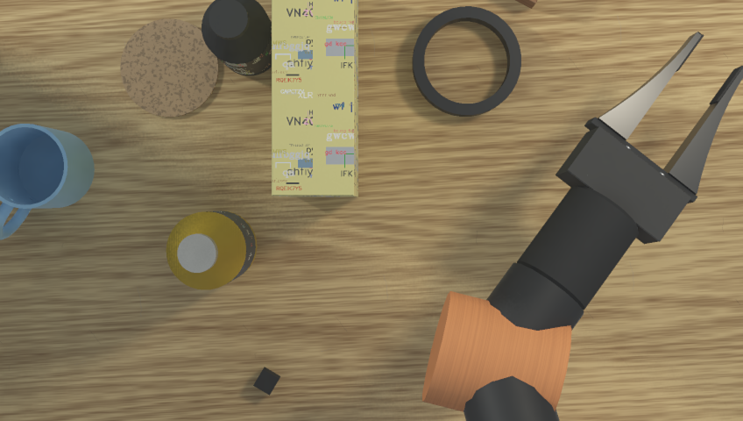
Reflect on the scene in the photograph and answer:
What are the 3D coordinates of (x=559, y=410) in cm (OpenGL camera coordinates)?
(17.0, -18.0, -118.8)

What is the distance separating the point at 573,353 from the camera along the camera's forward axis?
118.8 cm

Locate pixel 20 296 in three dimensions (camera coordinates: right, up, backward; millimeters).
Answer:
(-317, -78, -1188)

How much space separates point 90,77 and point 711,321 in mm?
602

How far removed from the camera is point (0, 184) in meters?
1.110

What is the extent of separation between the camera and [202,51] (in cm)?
118.2

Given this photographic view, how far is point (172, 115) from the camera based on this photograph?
46.55 inches

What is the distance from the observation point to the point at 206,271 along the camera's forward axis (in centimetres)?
104.0

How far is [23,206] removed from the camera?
1083 millimetres

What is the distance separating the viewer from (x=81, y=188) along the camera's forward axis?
45.40 inches

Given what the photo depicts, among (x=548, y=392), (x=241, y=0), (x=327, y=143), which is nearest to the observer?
(x=327, y=143)

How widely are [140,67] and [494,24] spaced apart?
0.319 m

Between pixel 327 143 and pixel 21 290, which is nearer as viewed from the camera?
pixel 327 143

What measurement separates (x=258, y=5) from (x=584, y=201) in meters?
0.304

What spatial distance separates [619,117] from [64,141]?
457 mm

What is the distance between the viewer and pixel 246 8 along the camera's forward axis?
1037 millimetres

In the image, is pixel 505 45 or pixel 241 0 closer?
pixel 241 0
